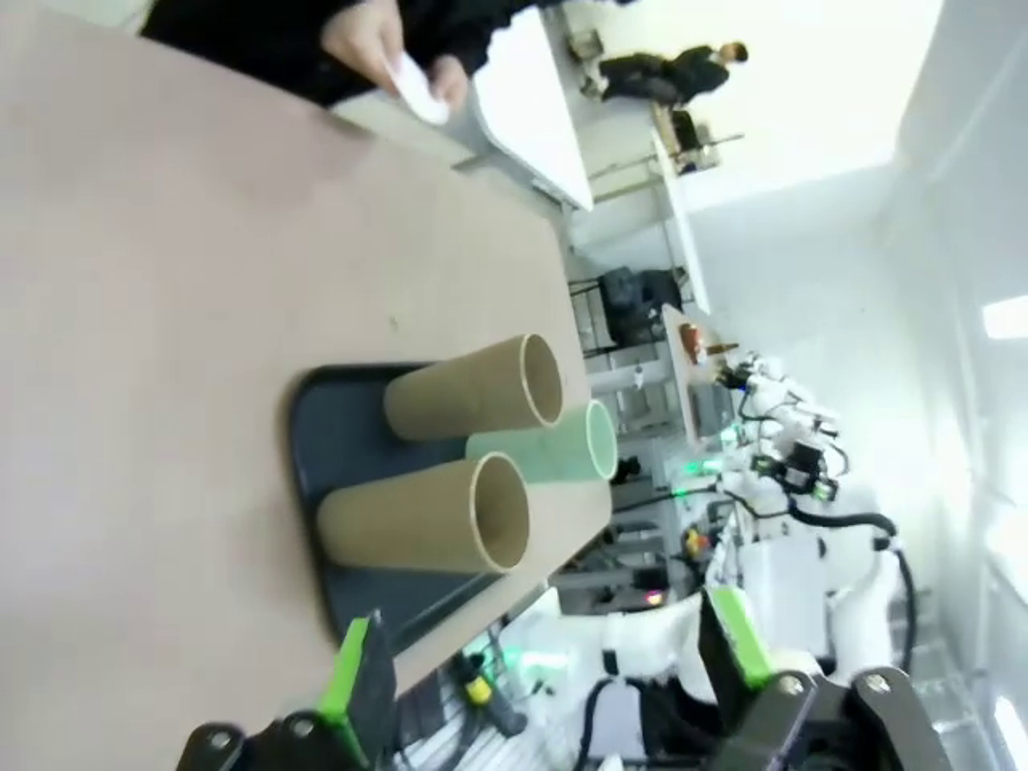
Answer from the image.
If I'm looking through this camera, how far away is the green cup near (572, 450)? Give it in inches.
Approximately 24 in
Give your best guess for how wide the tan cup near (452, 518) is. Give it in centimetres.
Approximately 7 cm
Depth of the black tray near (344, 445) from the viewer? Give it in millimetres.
Approximately 501 mm
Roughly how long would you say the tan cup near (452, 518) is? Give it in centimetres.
Approximately 17 cm
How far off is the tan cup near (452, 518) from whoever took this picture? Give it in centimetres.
Approximately 38 cm
